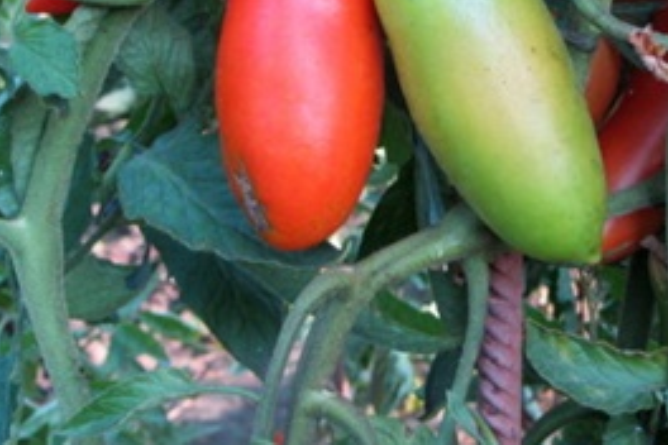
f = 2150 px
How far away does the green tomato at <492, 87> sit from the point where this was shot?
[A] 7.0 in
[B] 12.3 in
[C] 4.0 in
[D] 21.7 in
[D] 21.7 in
